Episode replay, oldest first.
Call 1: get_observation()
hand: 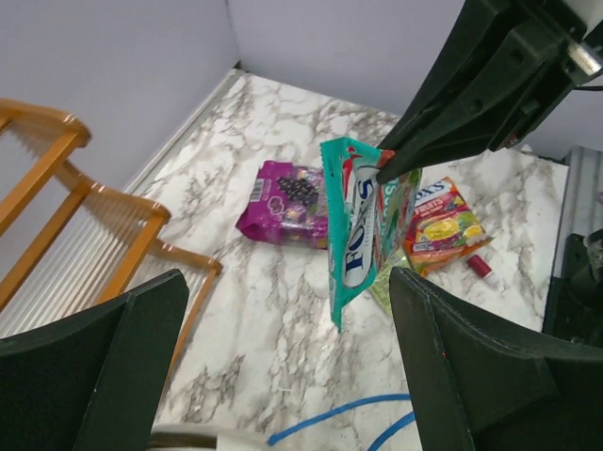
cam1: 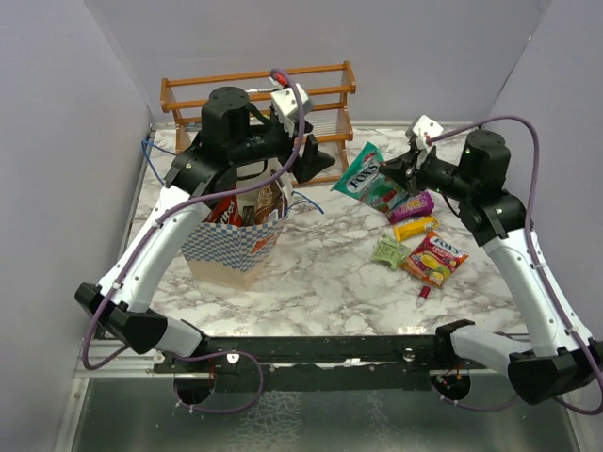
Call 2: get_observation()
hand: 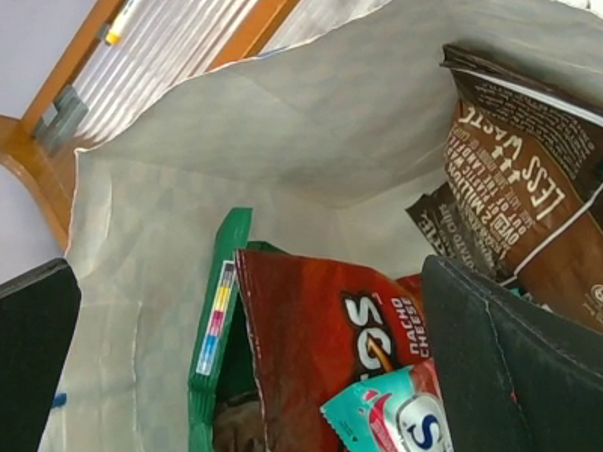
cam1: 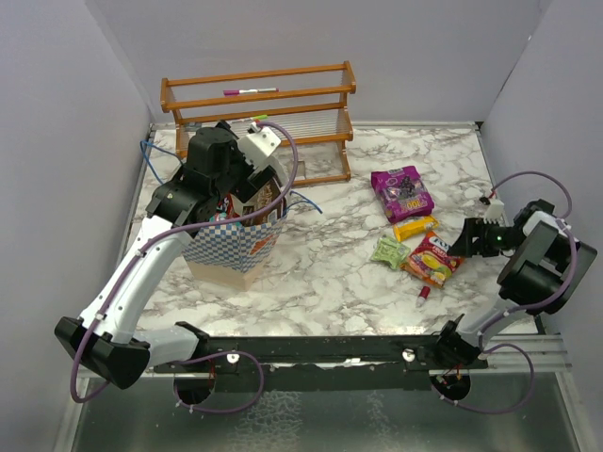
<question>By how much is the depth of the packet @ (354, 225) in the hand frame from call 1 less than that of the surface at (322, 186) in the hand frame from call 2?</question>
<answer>13.2 centimetres</answer>
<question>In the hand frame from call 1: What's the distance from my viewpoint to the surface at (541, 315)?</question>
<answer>around 54.3 centimetres</answer>
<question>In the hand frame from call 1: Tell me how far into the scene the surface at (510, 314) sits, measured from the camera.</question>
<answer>around 54.6 centimetres</answer>
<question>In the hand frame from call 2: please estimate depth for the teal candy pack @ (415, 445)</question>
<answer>around 29.1 centimetres</answer>
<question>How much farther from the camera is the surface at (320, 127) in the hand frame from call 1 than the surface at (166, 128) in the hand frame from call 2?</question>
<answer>51.2 centimetres</answer>
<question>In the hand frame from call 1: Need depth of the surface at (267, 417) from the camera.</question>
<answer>around 48.8 centimetres</answer>
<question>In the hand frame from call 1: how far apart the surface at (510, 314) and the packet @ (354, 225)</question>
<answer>around 41.8 centimetres</answer>
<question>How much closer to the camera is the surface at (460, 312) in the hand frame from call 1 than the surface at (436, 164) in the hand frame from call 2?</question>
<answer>32.2 centimetres</answer>
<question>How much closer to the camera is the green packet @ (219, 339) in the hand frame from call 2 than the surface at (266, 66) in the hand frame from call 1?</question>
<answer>60.2 centimetres</answer>
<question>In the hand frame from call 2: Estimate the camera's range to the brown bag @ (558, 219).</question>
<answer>around 26.6 centimetres</answer>
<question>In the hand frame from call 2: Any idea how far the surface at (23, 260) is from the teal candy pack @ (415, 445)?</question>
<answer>around 48.4 centimetres</answer>
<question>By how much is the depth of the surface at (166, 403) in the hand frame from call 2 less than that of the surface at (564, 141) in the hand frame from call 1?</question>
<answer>40.8 centimetres</answer>
